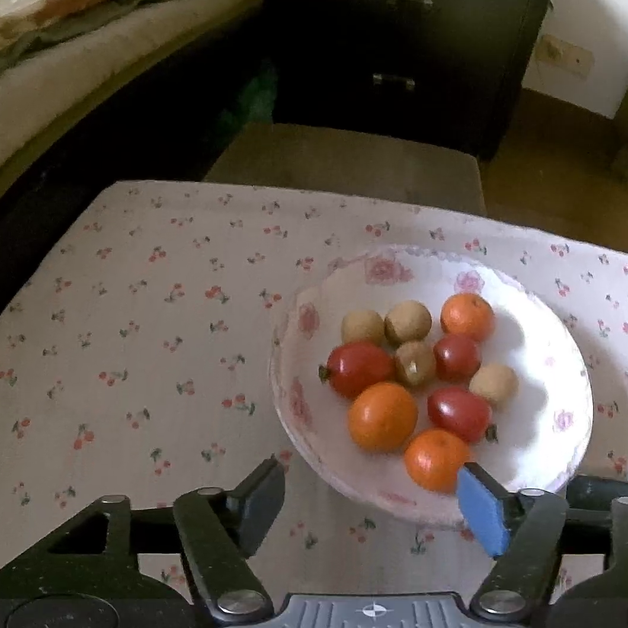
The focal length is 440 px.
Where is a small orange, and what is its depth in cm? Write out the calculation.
Location: (383, 413)
Edge pixels: (356, 444), (408, 392)
Span in the image = √((408 − 356)² + (444 − 392)²) = 74 px
True span ≈ 3.6 cm
Depth = focal length × true span ÷ span in the image = 440 × 3.6 ÷ 74 = 21.4 cm
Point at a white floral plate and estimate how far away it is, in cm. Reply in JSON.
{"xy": [544, 429], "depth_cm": 24.3}
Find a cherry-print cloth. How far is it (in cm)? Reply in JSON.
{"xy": [119, 373], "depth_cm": 23.6}
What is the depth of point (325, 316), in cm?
26.4
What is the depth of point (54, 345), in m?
0.235
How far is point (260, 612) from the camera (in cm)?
5.9
